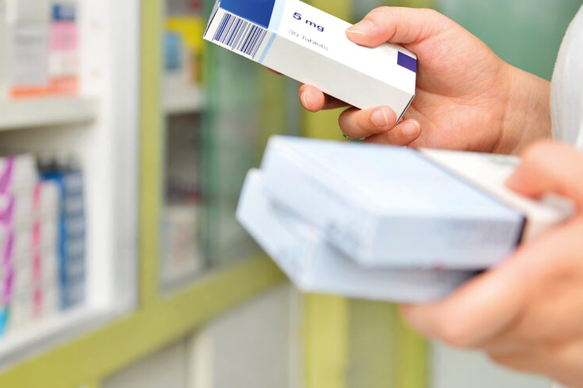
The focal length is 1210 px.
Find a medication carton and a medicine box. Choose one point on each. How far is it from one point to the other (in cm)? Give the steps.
Medication carton: at (399, 205), depth ≈ 55.8 cm
Medicine box: at (327, 257), depth ≈ 57.7 cm
Difference in the image plane ≈ 4.0 cm
Depth difference = 57.7 - 55.8 = 1.9 cm
Distance = √(difference in the image plane² + depth difference²) = √(4.0² + 1.9²) = 4.4 cm
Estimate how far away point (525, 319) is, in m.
0.574
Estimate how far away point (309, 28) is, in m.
0.757
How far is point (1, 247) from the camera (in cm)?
111.6
